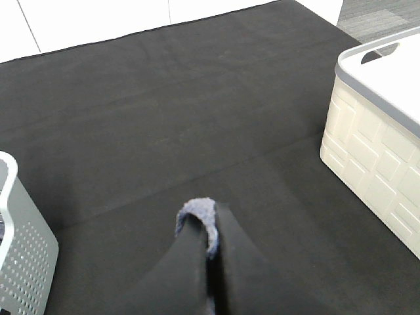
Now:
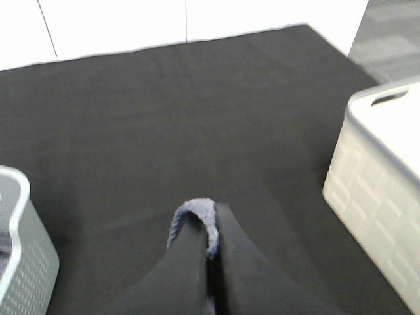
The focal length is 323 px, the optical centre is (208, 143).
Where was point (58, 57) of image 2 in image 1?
[41, 51]
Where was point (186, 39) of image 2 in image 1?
[170, 22]
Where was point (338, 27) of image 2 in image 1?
[322, 1]
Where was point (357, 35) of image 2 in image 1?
[343, 11]
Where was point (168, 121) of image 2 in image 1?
[158, 102]
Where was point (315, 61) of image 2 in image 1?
[302, 32]
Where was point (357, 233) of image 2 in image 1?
[358, 191]
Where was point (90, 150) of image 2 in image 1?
[81, 137]
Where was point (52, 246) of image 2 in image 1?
[48, 229]
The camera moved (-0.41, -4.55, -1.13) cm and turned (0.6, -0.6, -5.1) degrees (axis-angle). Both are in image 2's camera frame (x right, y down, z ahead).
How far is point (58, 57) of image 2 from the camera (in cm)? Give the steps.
In image 1: (41, 51)
Lens distortion: small
Without the rotation = (41, 51) rotated by (-0.6, 0.6, 5.1) degrees = (54, 41)
Disparity in y = 41 − 57 = -16 px
Pixels from centre = 41 − 143 = -102 px
Depth = (focal length × move down − pixels from centre × move ahead) / disparity = (323 × (-4.55) − (-102) × (-1.13)) / (-16) = (-1469.65 − 115.26) / (-16) = -1584.91 / (-16) = 99.1 cm
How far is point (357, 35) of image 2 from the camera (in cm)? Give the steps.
In image 1: (343, 11)
Lens distortion: small
Without the rotation = (343, 11) rotated by (-0.6, 0.6, 5.1) degrees = (358, 27)
Disparity in y = 27 − 35 = -8 px, too small to triangulate
Depth by eye ≈ 249.8 cm
